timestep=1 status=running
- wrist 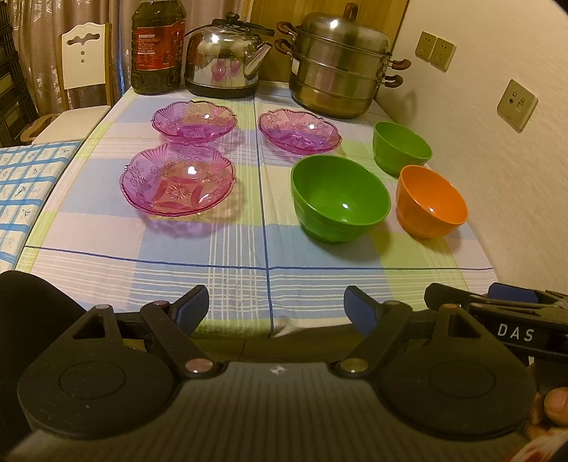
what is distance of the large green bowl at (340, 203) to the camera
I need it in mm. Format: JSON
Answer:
{"value_mm": 433}
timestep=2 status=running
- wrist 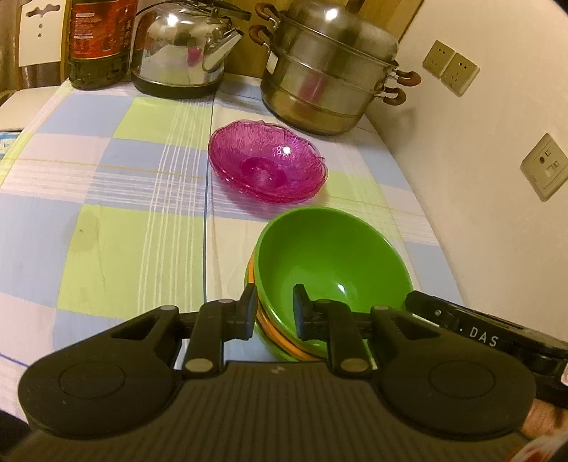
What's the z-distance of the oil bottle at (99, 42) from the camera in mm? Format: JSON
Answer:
{"value_mm": 351}
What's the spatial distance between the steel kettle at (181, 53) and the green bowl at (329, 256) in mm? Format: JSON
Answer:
{"value_mm": 480}
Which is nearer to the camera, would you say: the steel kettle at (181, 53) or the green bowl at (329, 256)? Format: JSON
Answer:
{"value": "green bowl"}
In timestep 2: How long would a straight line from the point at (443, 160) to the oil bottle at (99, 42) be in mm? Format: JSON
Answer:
{"value_mm": 790}
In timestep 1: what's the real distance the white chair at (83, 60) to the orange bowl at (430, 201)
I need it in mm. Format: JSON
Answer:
{"value_mm": 1776}
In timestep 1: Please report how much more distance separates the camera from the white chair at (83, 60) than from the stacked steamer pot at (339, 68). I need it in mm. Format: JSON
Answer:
{"value_mm": 417}
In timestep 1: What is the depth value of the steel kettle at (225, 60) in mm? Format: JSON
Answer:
{"value_mm": 606}
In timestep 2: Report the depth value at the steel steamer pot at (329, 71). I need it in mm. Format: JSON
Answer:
{"value_mm": 443}
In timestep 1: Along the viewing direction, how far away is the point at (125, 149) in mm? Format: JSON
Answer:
{"value_mm": 468}
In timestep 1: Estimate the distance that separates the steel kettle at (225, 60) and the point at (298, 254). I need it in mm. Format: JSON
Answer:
{"value_mm": 560}
